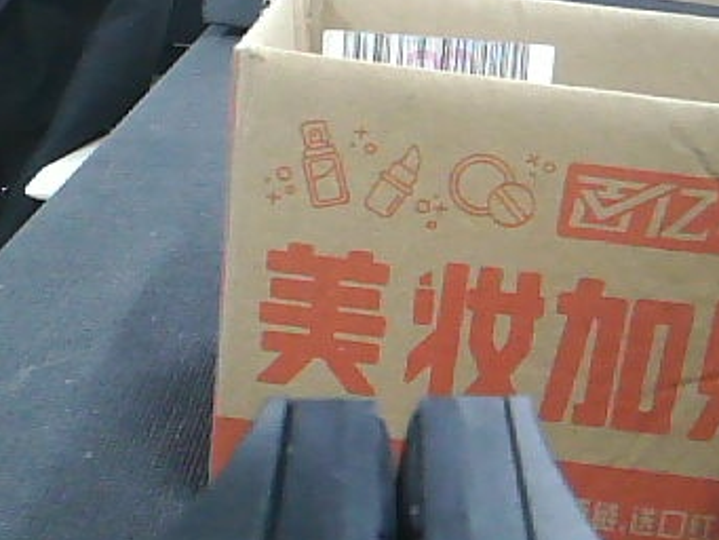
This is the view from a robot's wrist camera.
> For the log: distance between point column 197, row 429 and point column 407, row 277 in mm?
126 mm
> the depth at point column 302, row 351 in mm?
329 mm
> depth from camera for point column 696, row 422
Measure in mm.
331 mm
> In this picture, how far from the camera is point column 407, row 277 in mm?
315 mm
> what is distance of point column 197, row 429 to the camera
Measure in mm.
399 mm
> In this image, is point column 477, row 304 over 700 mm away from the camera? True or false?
false
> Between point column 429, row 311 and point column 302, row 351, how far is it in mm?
42 mm
